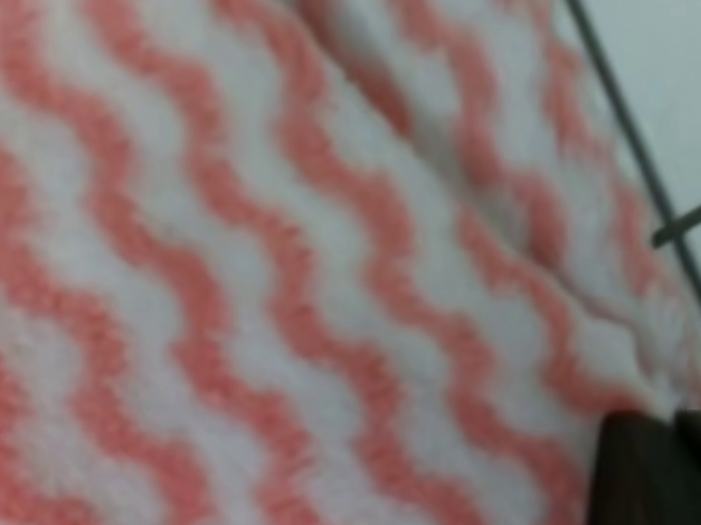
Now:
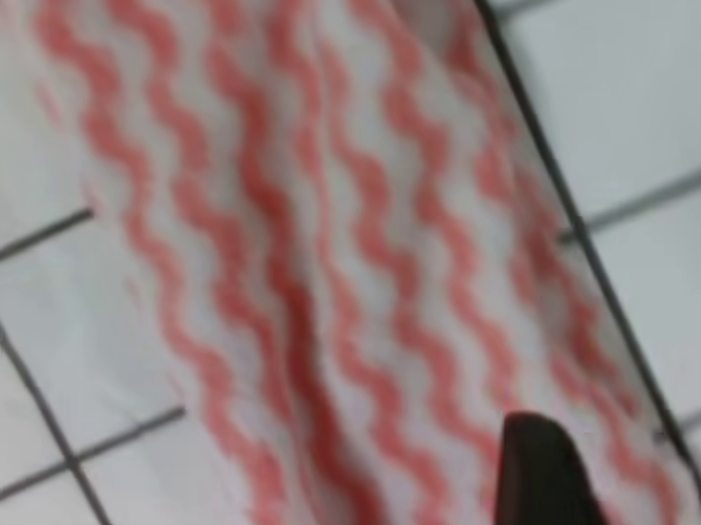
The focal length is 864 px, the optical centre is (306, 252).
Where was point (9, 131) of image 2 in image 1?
out of view
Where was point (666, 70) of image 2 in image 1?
out of view
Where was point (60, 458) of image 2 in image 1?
out of view
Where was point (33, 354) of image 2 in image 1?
out of view
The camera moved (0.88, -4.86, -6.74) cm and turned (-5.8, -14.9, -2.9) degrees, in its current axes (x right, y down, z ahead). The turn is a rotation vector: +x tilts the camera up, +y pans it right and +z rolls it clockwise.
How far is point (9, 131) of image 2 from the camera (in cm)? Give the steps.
In image 1: out of view, so can't triangulate
Depth ≈ 20.0 cm
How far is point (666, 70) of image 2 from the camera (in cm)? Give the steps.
In image 1: out of view, so can't triangulate
Depth ≈ 19.0 cm
